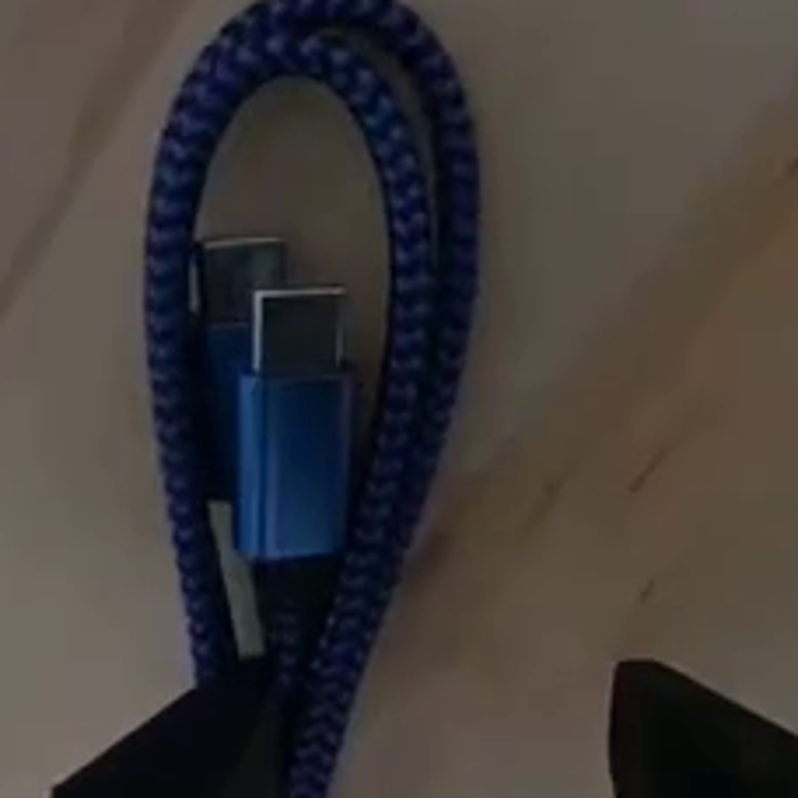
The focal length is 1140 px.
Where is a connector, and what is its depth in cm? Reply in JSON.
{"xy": [295, 386], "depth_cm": 10.1}
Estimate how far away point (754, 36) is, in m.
0.096
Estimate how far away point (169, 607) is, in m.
0.123
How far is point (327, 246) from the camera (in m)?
0.106
